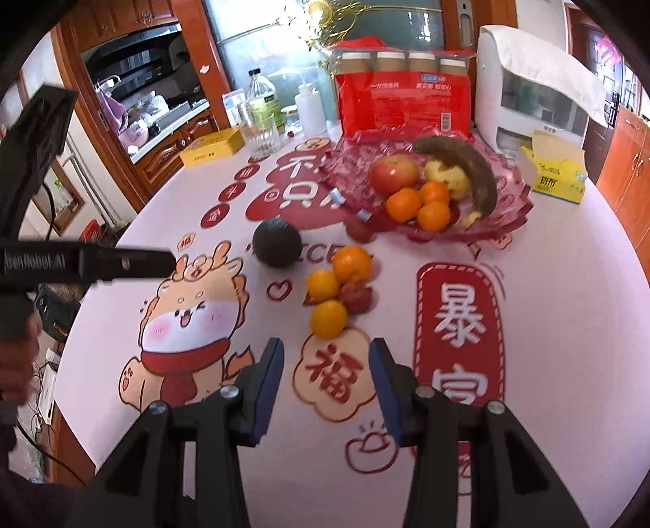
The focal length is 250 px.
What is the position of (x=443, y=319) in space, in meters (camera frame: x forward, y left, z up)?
(0.223, -0.115, -0.039)

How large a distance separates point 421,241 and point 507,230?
0.11 metres

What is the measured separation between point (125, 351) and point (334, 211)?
0.37 metres

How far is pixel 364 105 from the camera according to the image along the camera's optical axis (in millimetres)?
386

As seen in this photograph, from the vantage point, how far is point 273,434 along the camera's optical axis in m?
0.19

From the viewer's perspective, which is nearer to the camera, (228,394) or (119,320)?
(228,394)

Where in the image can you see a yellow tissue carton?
(557, 174)

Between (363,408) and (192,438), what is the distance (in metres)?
0.16

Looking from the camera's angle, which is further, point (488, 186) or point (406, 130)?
point (406, 130)

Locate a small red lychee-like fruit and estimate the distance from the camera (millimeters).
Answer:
(356,297), 225 millimeters

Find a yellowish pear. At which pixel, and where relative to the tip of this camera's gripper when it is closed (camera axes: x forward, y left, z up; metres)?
[447,174], offset (0.145, -0.156, 0.173)

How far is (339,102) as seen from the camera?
407 millimetres

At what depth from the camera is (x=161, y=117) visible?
1.06m

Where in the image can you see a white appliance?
[528, 81]

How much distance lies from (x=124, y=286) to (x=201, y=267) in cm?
18.6

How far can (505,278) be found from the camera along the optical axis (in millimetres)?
233

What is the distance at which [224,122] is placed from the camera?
23.53 inches

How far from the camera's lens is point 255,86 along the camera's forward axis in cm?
45.5

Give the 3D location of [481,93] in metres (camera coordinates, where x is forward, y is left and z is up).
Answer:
(0.333, -0.329, 0.394)

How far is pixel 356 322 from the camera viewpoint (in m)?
0.24

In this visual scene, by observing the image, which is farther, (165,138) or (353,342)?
(165,138)
